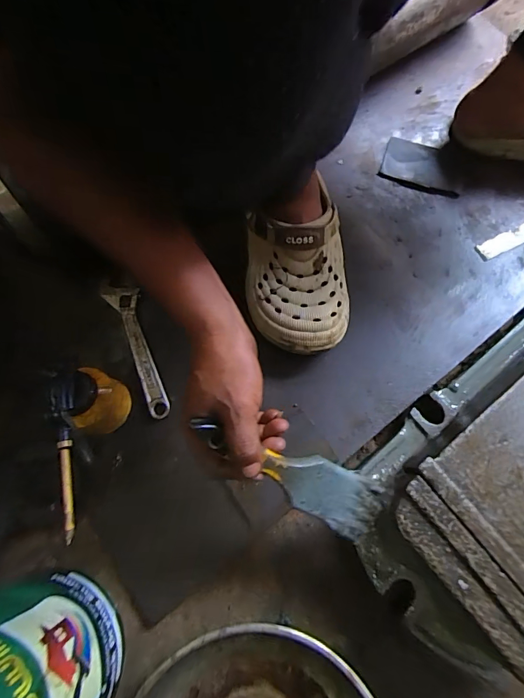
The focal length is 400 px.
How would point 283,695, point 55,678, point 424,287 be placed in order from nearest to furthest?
1. point 55,678
2. point 283,695
3. point 424,287

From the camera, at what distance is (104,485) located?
0.471 metres

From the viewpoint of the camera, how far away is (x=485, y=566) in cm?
33.6

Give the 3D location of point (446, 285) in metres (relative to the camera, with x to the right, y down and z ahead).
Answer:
(0.238, -0.083, 0.510)

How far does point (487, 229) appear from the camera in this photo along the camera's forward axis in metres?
0.531

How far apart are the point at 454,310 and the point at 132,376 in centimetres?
40.4

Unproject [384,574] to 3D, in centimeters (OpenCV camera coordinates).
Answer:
(12.2, 22.1, 41.9)

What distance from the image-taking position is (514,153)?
0.533 m

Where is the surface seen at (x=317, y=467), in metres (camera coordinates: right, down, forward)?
(0.047, 0.098, 0.346)

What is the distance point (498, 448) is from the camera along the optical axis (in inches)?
14.04

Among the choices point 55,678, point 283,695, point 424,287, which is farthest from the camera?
point 424,287

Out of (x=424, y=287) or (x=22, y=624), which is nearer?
(x=22, y=624)

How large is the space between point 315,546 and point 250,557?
2.72 inches

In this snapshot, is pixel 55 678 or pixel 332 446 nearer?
pixel 55 678

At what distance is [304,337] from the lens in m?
0.444

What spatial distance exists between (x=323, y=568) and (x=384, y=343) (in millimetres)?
254

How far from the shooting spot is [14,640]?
31.3cm

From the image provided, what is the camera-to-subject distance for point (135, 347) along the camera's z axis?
495 millimetres

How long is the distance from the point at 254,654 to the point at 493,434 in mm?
315

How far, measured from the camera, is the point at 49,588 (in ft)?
1.331

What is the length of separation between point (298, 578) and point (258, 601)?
47 millimetres

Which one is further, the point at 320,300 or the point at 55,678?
the point at 320,300

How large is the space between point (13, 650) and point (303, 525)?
0.865 ft
